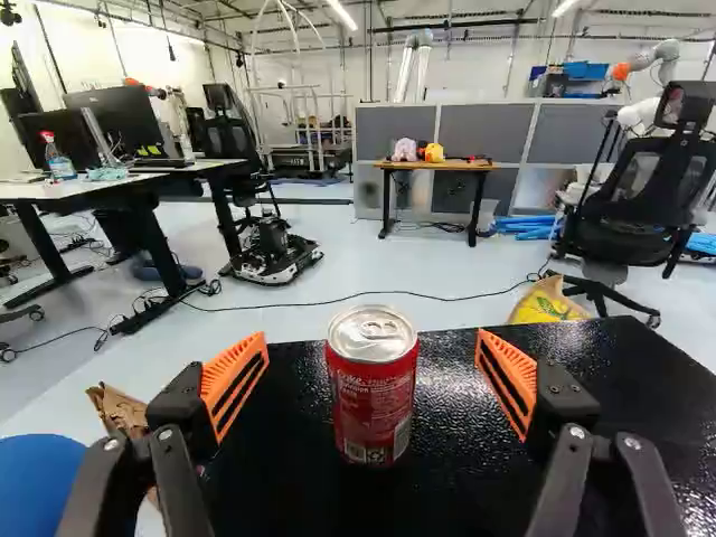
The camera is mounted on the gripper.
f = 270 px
1. Across, is the red drink can near (x=374, y=393) bigger than 20 mm?
[a] No
[b] Yes
b
2. Pick the farther one: the red drink can near (x=374, y=393) or the brown paper bag near (x=120, y=411).
[a] the brown paper bag
[b] the red drink can
a
3. What's the as-the-crow-flies distance from the red drink can near (x=374, y=393) to the brown paper bag near (x=120, y=411)?
[a] 1739 mm
[b] 1032 mm
b
4. Tell me how long the red drink can near (x=374, y=393) is, end to end.
[a] 75 mm
[b] 111 mm
[c] 242 mm
[d] 164 mm
b
